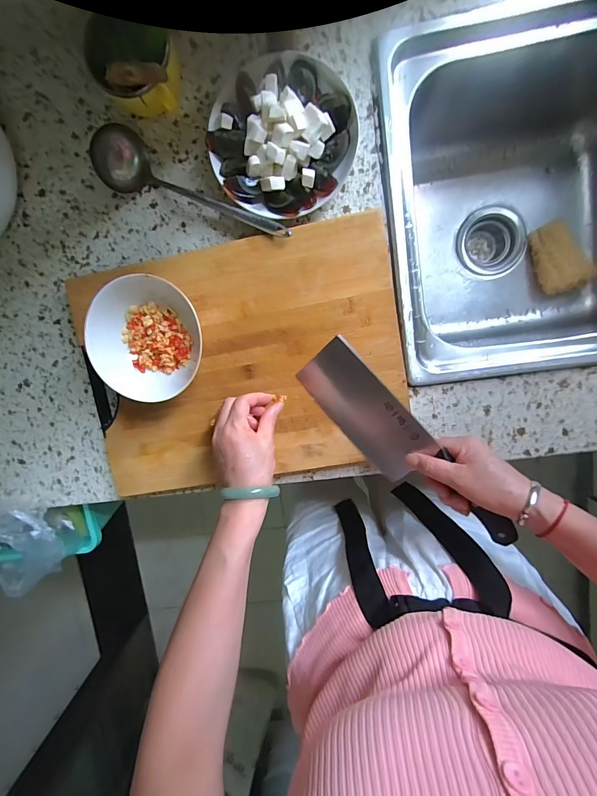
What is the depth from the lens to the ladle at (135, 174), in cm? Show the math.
Edges: (103, 124), (281, 237)
Real size parallel to the image plane ~ 24.9 cm
Size in the image = sqrt((281 - 103)**2 + (237 - 124)**2) = 211 px
Focal length ~ 360 px
Distance from the camera = focal length * real size / size in the image = 360 * 24.9 / 211 = 42.5 cm
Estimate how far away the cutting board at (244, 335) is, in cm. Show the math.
Edges: (77, 340), (390, 270)
Real size parallel to the image plane ~ 40.9 cm
Size in the image = sqrt((390 - 77)**2 + (340 - 270)**2) = 321 px
Distance from the camera = focal length * real size / size in the image = 360 * 40.9 / 321 = 45.9 cm
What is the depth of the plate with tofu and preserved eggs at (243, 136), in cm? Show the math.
Edges: (282, 51), (282, 222)
Real size parallel to the image plane ~ 19.2 cm
Size in the image = 222 - 51 = 171 px
Distance from the camera = focal length * real size / size in the image = 360 * 19.2 / 171 = 40.4 cm
